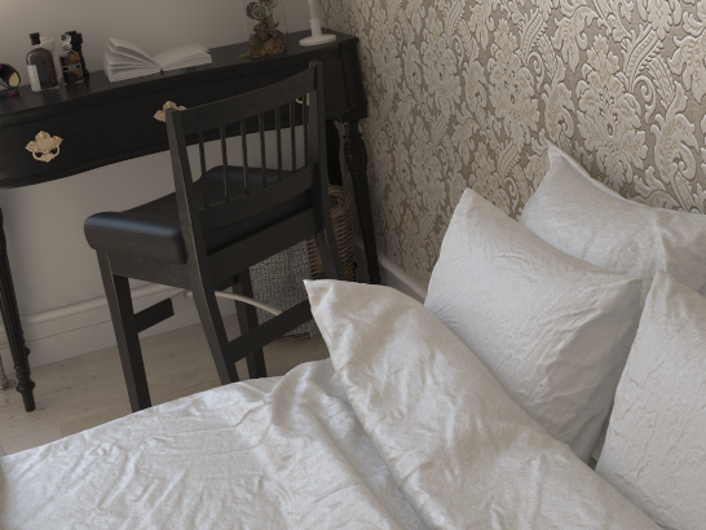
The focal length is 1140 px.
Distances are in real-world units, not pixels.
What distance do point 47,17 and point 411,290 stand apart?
128 cm

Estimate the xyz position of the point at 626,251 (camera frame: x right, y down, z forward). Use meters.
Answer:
(0.40, -0.02, 1.67)

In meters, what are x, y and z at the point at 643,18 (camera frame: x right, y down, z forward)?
(0.45, -0.38, 1.74)

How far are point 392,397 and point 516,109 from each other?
823 millimetres

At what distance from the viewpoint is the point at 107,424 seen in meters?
1.87

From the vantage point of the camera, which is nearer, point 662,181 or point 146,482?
point 146,482

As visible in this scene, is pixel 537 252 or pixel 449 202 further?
pixel 449 202

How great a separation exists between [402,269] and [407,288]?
6cm

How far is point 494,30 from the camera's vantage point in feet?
7.43

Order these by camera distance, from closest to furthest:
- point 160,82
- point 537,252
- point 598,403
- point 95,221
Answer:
point 598,403, point 537,252, point 95,221, point 160,82

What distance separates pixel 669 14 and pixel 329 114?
4.95 feet

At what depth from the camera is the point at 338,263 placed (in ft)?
9.05

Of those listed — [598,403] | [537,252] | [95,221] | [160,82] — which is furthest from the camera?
[160,82]

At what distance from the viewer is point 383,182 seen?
10.6ft

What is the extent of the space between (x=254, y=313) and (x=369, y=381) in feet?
4.46

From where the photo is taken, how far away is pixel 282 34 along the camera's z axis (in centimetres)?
313

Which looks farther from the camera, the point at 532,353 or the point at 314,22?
the point at 314,22

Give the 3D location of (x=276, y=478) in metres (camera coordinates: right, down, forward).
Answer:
(-0.11, 0.29, 1.63)

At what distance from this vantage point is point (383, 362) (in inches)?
68.5

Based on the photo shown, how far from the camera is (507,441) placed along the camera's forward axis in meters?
1.48

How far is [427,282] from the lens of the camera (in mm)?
3085

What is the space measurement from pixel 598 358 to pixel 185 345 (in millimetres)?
2027

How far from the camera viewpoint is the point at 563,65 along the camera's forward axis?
203 centimetres
